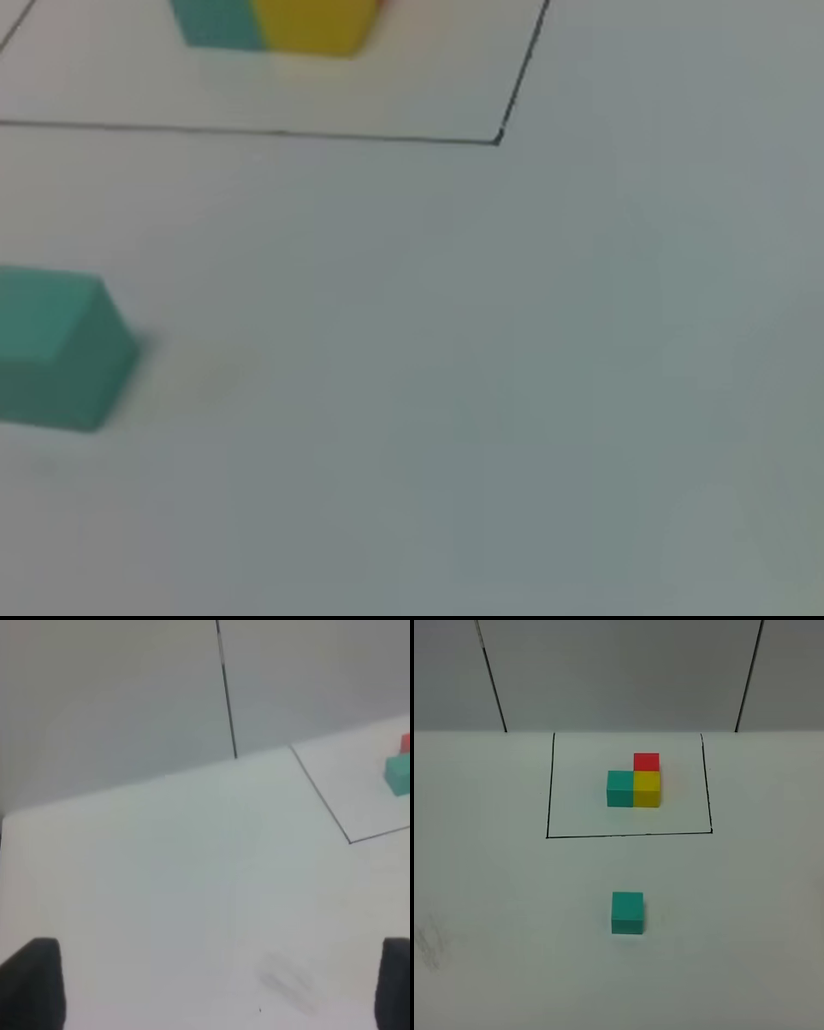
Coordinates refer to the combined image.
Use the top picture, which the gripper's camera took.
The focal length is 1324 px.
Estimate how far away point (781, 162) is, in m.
0.534
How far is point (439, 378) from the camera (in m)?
0.476
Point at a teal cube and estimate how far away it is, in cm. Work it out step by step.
Position in the image: (39, 346)
Endpoints: (34, 426), (53, 270)
Apparent size = sqrt((53 - 34)^2 + (426 - 270)^2) = 157 px
Actual size ≈ 5.6 cm
Depth = focal length * actual size / apparent size = 1324 * 5.6 / 157 = 47.2 cm
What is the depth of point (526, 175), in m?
0.542
